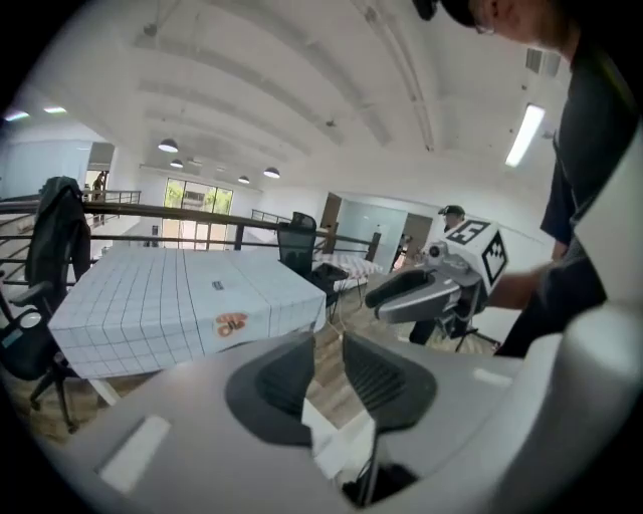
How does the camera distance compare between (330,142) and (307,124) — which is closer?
(307,124)

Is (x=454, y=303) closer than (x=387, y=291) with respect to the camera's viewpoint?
Yes

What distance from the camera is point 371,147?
3.385 m

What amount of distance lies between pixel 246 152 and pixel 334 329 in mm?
5880

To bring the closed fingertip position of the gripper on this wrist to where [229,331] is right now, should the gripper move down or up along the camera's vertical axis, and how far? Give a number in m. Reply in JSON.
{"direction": "down", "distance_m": 0.231}

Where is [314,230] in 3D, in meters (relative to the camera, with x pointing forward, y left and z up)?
(1.588, 0.109, 0.282)

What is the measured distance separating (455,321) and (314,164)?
207.41 inches

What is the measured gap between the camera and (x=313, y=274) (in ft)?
5.107

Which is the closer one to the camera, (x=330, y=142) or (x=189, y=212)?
(x=189, y=212)

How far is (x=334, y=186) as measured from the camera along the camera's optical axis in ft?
13.045

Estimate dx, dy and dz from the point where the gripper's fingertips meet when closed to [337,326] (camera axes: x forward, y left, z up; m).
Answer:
(1.648, -0.136, -0.807)

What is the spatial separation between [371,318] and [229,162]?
258.70 inches

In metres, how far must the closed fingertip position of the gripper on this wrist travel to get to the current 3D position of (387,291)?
0.127

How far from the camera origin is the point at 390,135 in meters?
2.666

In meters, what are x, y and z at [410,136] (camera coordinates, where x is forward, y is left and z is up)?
(2.417, -1.777, 2.534)

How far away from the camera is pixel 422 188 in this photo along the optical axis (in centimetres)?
272.3

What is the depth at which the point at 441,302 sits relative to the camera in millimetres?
148

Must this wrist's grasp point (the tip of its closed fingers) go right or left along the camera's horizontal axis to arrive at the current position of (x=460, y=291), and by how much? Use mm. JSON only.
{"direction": "right", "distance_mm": 152}

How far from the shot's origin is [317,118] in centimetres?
277.2

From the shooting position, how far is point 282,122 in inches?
118.28

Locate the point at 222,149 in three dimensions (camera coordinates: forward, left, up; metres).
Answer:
(3.925, 3.499, 3.685)

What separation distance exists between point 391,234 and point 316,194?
2.755 metres

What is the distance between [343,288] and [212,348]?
245.4 cm

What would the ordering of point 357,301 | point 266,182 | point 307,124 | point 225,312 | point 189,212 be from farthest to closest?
point 266,182, point 307,124, point 357,301, point 189,212, point 225,312

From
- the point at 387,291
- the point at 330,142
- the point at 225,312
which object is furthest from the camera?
the point at 330,142

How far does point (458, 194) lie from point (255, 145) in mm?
5541

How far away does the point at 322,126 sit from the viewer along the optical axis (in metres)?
3.037
